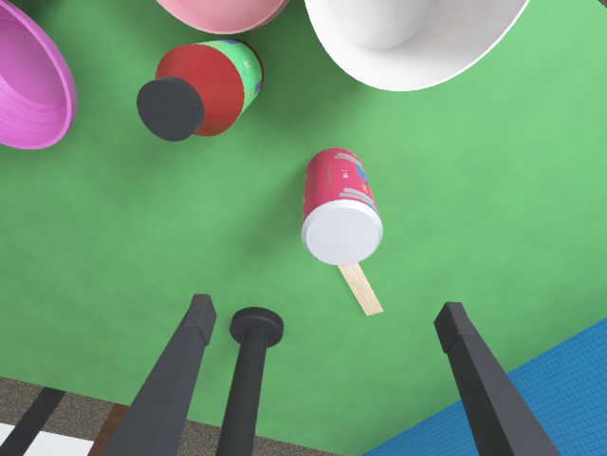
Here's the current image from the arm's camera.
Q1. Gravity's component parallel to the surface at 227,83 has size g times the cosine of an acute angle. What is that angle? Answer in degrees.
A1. 25

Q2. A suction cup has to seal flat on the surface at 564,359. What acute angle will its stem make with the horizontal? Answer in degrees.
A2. 0

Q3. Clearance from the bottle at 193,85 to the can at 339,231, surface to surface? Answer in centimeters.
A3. 8

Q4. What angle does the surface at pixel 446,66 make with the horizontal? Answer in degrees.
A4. 83

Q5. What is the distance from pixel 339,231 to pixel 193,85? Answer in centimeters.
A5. 14

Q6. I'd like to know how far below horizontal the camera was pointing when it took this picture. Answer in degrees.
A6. 55

